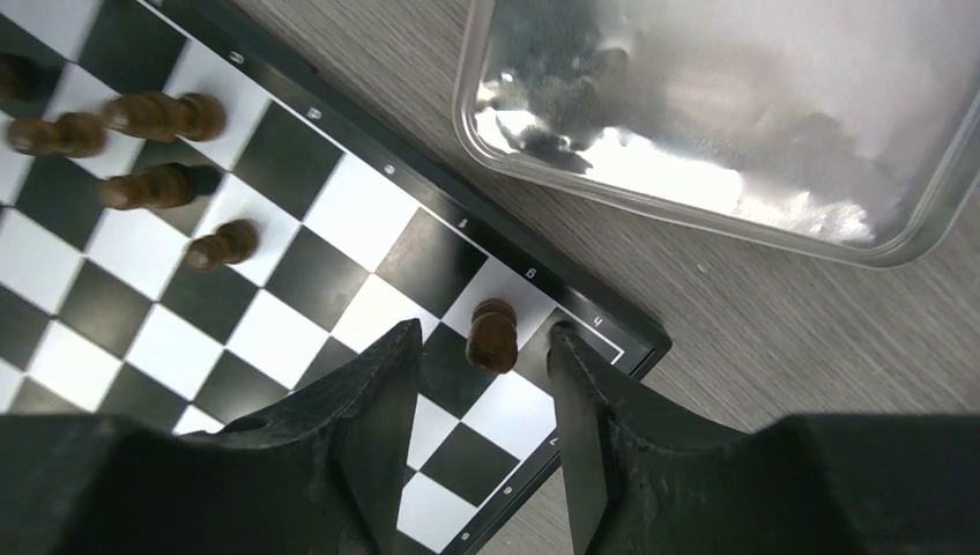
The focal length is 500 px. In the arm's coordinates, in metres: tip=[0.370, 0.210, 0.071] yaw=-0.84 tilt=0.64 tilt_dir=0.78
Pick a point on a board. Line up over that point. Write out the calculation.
Board: pixel (347, 248)
Spot straight below the gripper: (487, 299)
Gap right in the image ~ -0.053 m
Gap up in the image ~ 0.018 m
Image right, in the arm's axes = (cos(yaw), sin(yaw)) = (cos(-0.84), sin(-0.84)) = (0.667, -0.745)
Image up, in the arm's axes = (-sin(yaw), cos(yaw)) = (0.745, 0.667)
Move = gap right * image right + gap up * image up = -0.053 * (0.667, -0.745) + 0.018 * (0.745, 0.667) = (-0.022, 0.051) m
New position = tip + move = (0.370, 0.210) + (-0.022, 0.051) = (0.348, 0.261) m
Distance to move = sqrt((-0.022)**2 + 0.051**2) = 0.056 m
Lined up already (within 0.02 m)? 0.056 >= 0.02, so no
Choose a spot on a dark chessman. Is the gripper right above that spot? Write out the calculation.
Dark chessman: pixel (494, 333)
Spot straight below the gripper: (487, 299)
Gap right in the image ~ 0.002 m
Gap up in the image ~ -0.006 m
Image right, in the arm's axes = (cos(yaw), sin(yaw)) = (cos(-0.84), sin(-0.84)) = (0.667, -0.745)
Image up, in the arm's axes = (-sin(yaw), cos(yaw)) = (0.745, 0.667)
Move = gap right * image right + gap up * image up = 0.002 * (0.667, -0.745) + (-0.006) * (0.745, 0.667) = (-0.003, -0.005) m
New position = tip + move = (0.370, 0.210) + (-0.003, -0.005) = (0.367, 0.205) m
Distance to move = sqrt((-0.003)**2 + (-0.005)**2) = 0.006 m
Lined up (within 0.02 m)? 0.006 < 0.02, so yes
